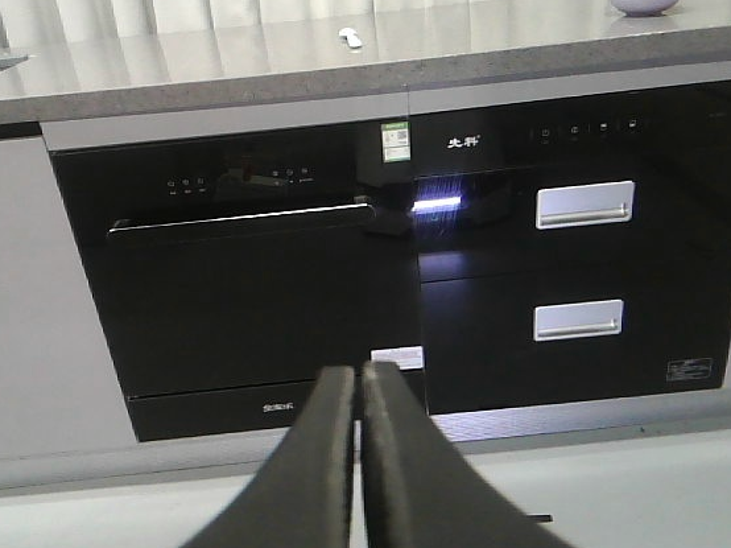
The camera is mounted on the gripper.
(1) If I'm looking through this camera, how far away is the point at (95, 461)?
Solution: 136 cm.
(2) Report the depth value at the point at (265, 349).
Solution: 124 cm.
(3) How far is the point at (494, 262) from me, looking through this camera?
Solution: 118 cm.
